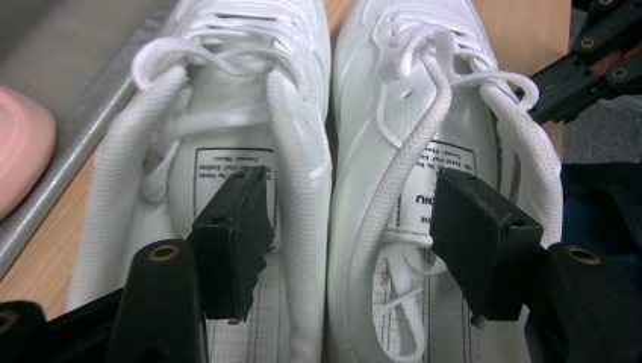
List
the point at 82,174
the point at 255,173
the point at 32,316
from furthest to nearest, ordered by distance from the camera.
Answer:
the point at 82,174 → the point at 255,173 → the point at 32,316

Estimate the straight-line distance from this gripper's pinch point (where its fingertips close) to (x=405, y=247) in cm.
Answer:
5.6

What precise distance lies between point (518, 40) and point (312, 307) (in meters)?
0.286

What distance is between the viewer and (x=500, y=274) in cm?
7.1

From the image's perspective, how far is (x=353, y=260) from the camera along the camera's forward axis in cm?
11.0

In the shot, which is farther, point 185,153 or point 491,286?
point 185,153

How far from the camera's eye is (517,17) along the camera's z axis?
0.936 ft

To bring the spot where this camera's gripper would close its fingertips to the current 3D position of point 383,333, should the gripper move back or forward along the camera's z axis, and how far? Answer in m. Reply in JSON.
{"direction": "forward", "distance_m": 0.033}

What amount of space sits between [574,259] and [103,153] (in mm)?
120

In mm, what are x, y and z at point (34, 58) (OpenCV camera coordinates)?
(-185, -80, 210)

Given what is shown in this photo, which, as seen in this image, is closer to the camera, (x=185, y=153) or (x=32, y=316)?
(x=32, y=316)

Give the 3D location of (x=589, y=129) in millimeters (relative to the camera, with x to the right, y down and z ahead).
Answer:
(830, -163, 1007)

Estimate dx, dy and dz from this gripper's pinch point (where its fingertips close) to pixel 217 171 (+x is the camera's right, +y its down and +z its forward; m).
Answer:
(-0.054, -0.012, 0.027)

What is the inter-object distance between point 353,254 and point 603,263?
2.57 inches

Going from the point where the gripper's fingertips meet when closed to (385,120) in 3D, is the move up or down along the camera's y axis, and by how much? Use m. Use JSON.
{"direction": "up", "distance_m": 0.031}

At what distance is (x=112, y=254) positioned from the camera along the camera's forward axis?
103 mm

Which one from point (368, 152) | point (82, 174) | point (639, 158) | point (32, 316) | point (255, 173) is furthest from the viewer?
point (639, 158)

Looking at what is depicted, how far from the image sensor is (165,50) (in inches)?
4.47

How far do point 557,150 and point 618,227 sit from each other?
11.8 centimetres

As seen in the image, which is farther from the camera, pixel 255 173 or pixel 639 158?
pixel 639 158

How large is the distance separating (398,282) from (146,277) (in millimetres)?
117

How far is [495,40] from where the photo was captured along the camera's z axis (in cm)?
27.1

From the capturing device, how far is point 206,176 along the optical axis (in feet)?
0.460

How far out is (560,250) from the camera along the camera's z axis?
6.8 centimetres

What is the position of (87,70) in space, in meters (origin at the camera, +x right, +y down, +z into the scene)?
(-0.151, -0.072, 0.210)

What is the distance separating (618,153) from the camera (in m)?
0.982

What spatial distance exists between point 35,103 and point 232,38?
0.130 m
